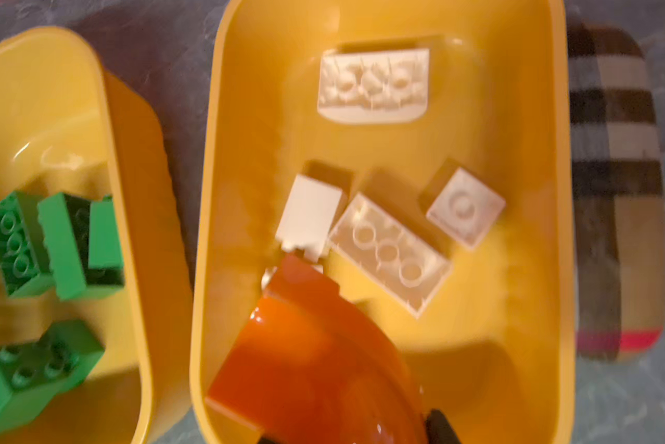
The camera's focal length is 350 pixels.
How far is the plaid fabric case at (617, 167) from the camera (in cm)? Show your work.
Actual size ≈ 15.0 cm
Edge pixels: (613, 28), (623, 357)
Size in pixels = sqrt((623 - 613)^2 + (357 - 28)^2) = 329 px
Distance from the camera = focal length * actual size / size in pixels = 350 * 15.0 / 329 = 16.0 cm
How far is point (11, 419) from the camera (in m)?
0.203
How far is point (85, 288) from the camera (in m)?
0.217
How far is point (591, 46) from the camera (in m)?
0.172
